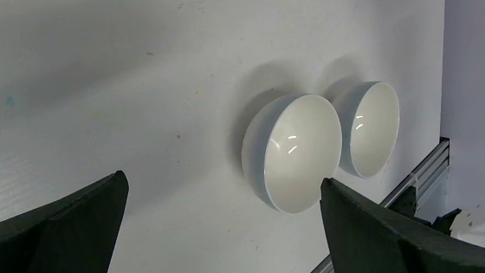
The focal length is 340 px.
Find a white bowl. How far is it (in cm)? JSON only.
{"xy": [292, 141], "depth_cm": 37.5}
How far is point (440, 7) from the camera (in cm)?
61.2
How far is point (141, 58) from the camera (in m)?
0.27
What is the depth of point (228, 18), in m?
0.31
